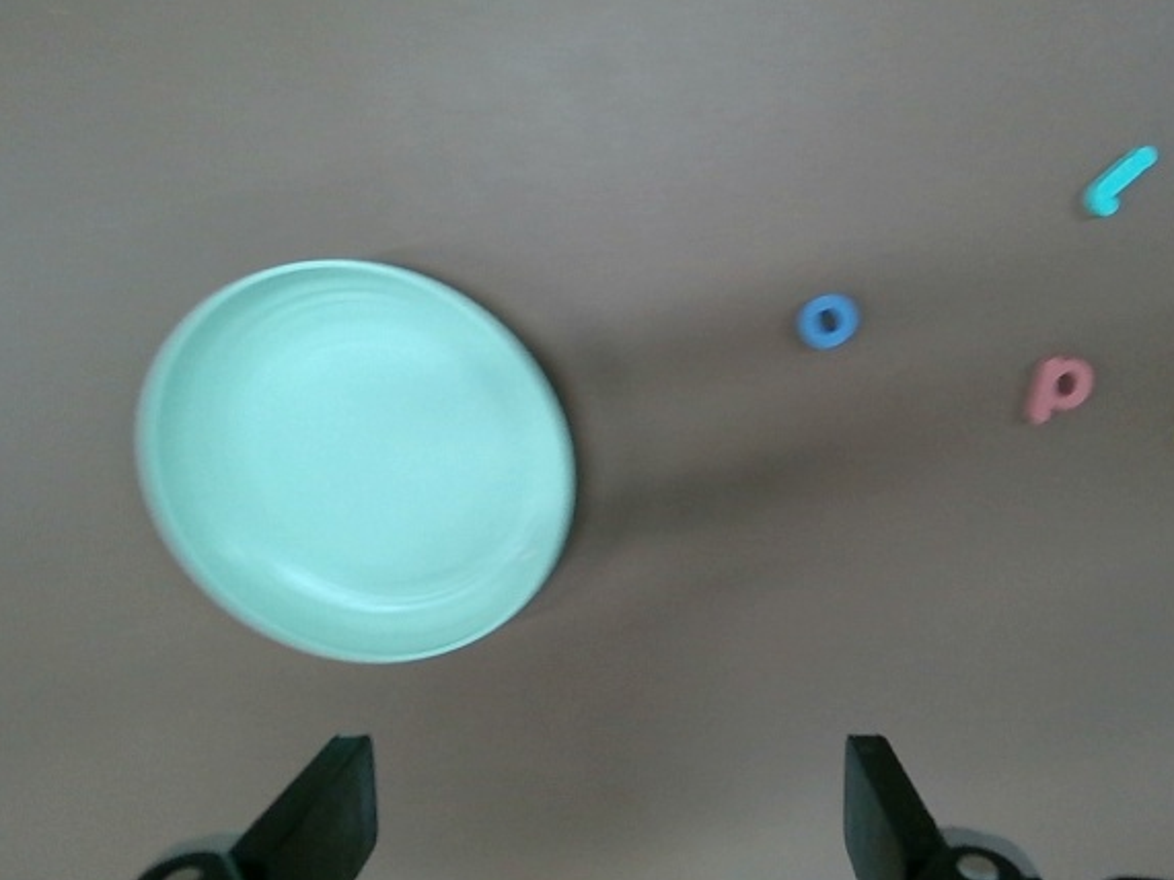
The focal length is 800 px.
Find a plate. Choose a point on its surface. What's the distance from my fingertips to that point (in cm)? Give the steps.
Where the fingertips would meet: at (612, 752), depth ≈ 16.4 cm
Plate: at (356, 451), depth ≈ 39.0 cm
Forward = object depth - fingertip depth = 39.0 - 16.4 = 22.6 cm
Right of the fingertips ≈ -14.0 cm
Down from the fingertips ≈ -6.2 cm
Total distance = √(forward² + right² + down²) = √(22.6² + (-14.0)² + (-6.2)²) = 27.3 cm
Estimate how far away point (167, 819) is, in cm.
46.0
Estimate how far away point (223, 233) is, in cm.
36.2
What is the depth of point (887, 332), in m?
0.379
